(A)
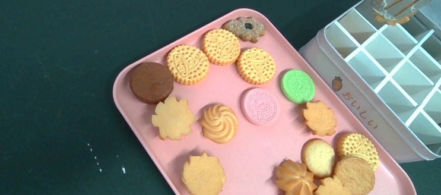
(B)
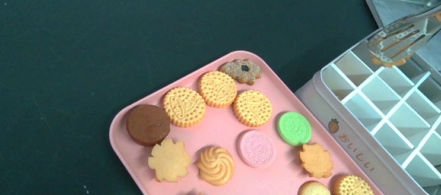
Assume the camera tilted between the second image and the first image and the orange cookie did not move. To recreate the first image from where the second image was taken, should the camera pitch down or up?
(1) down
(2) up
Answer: (1) down
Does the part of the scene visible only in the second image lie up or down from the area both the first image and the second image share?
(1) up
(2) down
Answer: (1) up
